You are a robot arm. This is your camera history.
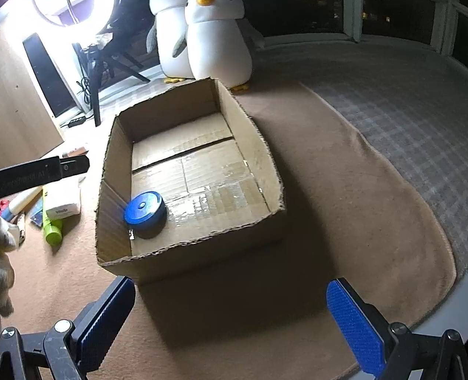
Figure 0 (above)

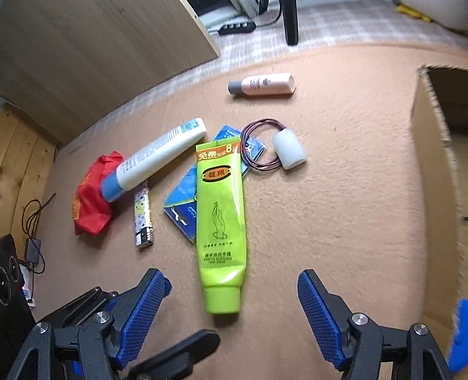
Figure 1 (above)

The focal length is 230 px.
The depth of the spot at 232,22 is 0.332 m.
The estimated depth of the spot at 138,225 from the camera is 0.236 m.
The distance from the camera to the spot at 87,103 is 0.403 m.
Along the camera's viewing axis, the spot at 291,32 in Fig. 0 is 0.603 m out.
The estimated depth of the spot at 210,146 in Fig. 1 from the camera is 0.220 m.
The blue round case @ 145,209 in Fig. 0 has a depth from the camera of 0.240 m.
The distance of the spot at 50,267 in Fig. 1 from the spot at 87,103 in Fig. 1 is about 0.378 m.
